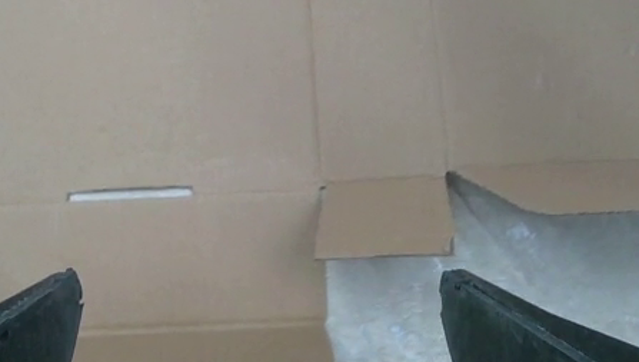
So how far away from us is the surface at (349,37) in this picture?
The surface at (349,37) sits about 0.305 m away.
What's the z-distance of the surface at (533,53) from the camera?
Depth: 0.313 m.
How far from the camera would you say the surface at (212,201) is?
Somewhere near 0.292 m.
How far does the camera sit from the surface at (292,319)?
The camera is 0.291 m from the surface at (292,319).
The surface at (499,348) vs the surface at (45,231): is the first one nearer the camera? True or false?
True
